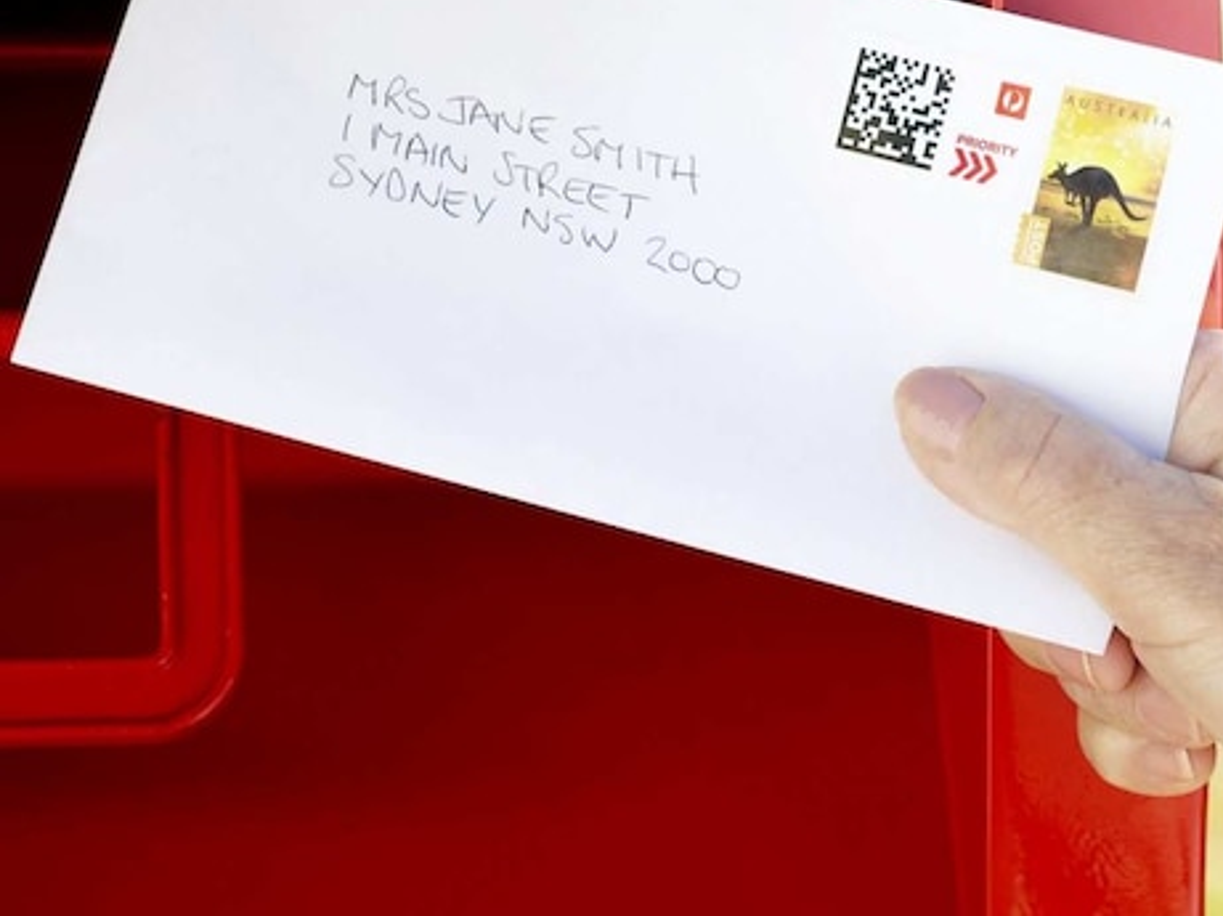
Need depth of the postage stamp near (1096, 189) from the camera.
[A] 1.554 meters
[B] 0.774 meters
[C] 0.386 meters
B
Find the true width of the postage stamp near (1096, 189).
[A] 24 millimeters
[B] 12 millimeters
A
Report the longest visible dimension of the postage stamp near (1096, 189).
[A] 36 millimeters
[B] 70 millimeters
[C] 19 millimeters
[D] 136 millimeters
A
